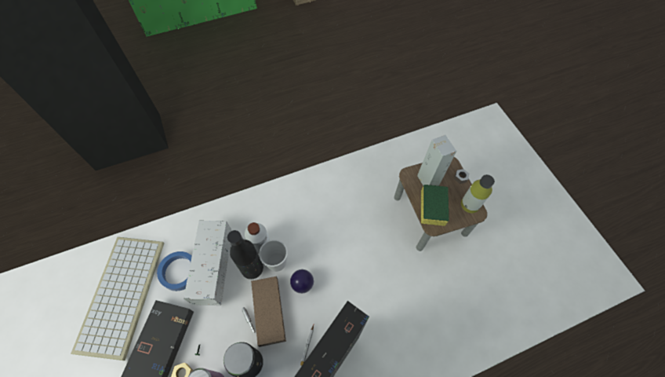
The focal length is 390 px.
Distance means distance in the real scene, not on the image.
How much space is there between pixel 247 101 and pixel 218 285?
1.591 m

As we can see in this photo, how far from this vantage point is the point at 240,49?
2.563 m

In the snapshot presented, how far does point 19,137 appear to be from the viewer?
2208 millimetres

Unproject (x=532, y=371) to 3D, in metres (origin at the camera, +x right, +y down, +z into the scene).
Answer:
(0.853, 0.776, 1.662)

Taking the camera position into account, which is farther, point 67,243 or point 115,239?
point 67,243

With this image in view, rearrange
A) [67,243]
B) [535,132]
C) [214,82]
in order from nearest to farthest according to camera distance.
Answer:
[67,243] → [535,132] → [214,82]

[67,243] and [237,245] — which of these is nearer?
[237,245]

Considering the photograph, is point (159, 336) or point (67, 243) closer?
point (159, 336)

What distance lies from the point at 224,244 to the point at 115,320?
318 mm

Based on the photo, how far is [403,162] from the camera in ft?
3.988

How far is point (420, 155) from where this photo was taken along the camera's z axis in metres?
1.229

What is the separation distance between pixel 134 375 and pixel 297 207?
565 mm

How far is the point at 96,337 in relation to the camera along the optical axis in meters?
0.948

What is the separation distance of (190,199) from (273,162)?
47.5 centimetres

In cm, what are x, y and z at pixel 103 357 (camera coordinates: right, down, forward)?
(-54.4, 40.2, 93.0)

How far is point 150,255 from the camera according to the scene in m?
1.047

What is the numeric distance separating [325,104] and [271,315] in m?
1.607

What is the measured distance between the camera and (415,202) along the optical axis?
999 mm

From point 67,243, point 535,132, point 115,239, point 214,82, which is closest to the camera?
point 115,239

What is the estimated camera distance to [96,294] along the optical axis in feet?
3.278

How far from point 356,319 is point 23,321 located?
0.864 metres

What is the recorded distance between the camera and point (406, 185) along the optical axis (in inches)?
40.21

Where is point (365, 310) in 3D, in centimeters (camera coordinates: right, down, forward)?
(8.3, 31.3, 100.1)
